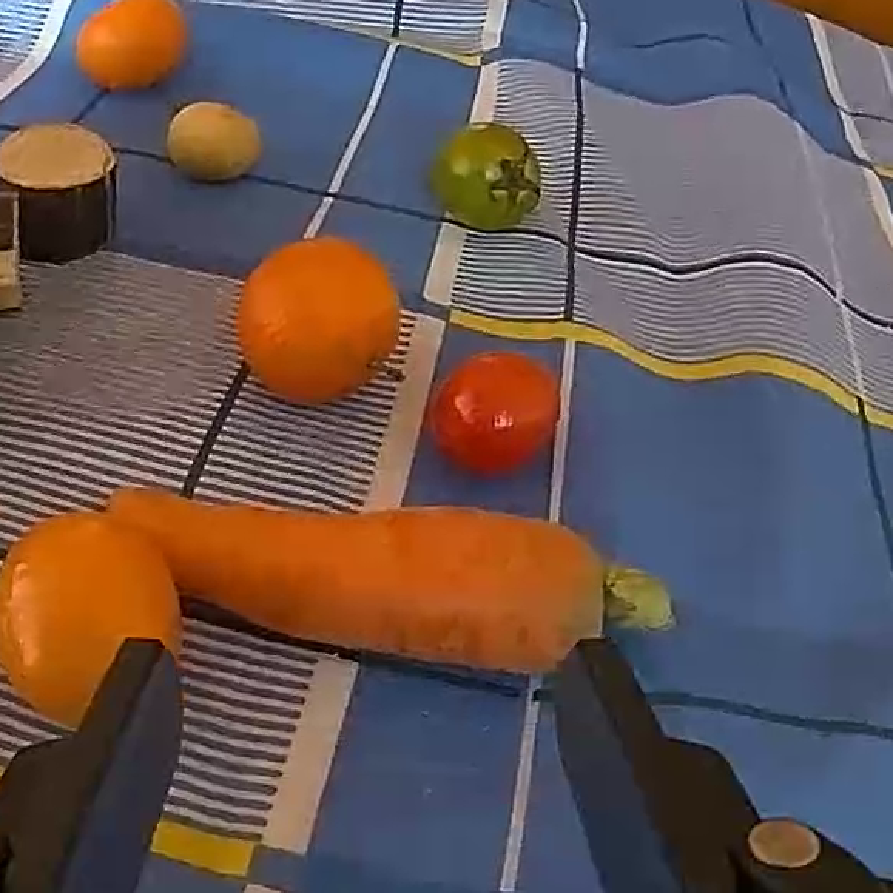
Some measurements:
Question: If you sort the small yellowish fruit @ (215, 141) and the green tomato @ (485, 175) by negative x ascending, which is at index 0, the small yellowish fruit @ (215, 141) or the green tomato @ (485, 175)?
Answer: The green tomato

Question: If the carrot's image x-coordinate (increasing rightward) were mistakenly reported using the small yellowish fruit @ (215, 141)'s, would the value be too large or too small?
Answer: Too small

Question: A helper must lay a rope straight from the camera to one object. Which requires the longest rope, the small yellowish fruit @ (215, 141) or the carrot?
Answer: The small yellowish fruit

